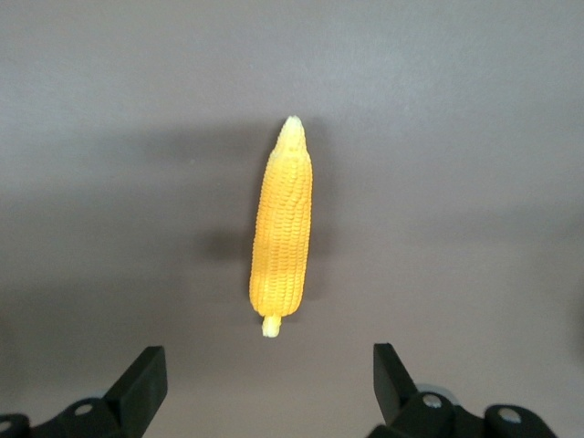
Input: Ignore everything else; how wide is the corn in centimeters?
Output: 4.6 centimetres.
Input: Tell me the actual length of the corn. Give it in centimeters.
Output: 20.5 centimetres.
